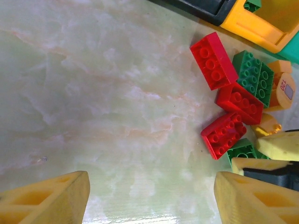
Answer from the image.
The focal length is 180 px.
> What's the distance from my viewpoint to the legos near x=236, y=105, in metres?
about 0.235 m
